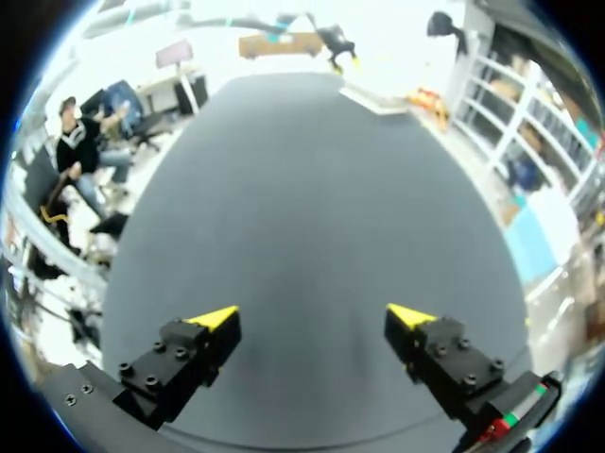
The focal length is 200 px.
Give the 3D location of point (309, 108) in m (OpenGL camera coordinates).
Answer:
(-0.006, 0.330, -0.449)

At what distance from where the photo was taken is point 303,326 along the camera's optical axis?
0.18 meters

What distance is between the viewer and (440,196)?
0.30 metres

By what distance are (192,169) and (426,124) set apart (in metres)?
3.07

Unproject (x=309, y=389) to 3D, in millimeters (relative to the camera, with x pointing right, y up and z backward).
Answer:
(-2, -145, -149)

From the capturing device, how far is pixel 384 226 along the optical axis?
256mm

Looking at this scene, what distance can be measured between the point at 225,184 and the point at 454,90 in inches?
147.58

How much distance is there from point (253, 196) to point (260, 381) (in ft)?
0.75

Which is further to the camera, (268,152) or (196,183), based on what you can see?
(268,152)

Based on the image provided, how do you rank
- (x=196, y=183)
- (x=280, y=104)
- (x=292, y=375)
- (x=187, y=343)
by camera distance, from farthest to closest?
(x=280, y=104)
(x=196, y=183)
(x=292, y=375)
(x=187, y=343)

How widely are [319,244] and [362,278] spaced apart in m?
0.06

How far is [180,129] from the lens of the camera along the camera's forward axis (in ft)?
6.23

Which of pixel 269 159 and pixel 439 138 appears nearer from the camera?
pixel 269 159

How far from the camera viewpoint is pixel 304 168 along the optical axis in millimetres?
307

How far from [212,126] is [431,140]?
555 millimetres

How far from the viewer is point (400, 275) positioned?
21.9 centimetres

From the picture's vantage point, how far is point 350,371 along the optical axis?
0.526ft

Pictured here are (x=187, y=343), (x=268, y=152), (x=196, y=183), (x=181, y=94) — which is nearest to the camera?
(x=187, y=343)

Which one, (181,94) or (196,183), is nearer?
(196,183)

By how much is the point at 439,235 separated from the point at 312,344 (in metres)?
0.23

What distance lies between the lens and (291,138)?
0.36 metres

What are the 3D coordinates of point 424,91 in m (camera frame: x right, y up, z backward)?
(1.751, 2.238, -2.158)

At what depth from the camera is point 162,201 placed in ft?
0.85
